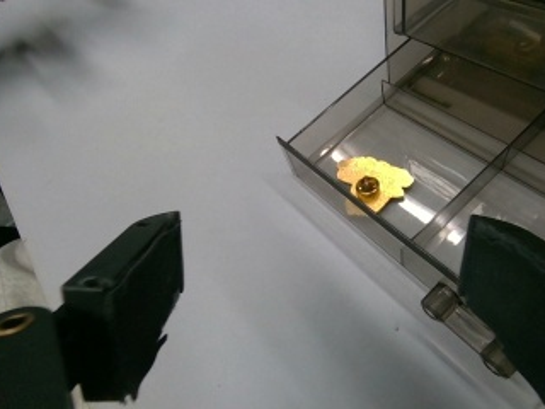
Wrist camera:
> Distance from camera to the spot at pixel [17, 172] minus distance to the small gold brooch at [373, 183]: what is it?
0.103m
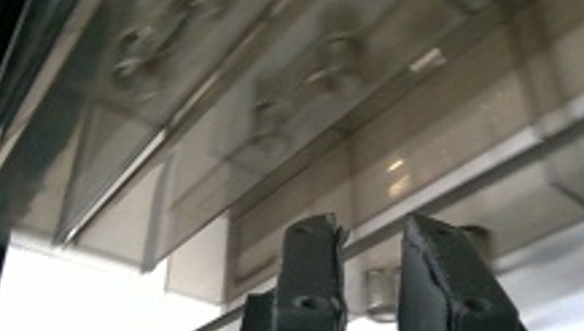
> Distance from camera to the small drawer knob at [380, 291] minus distance to the spot at pixel [464, 20]: what is it?
0.043m
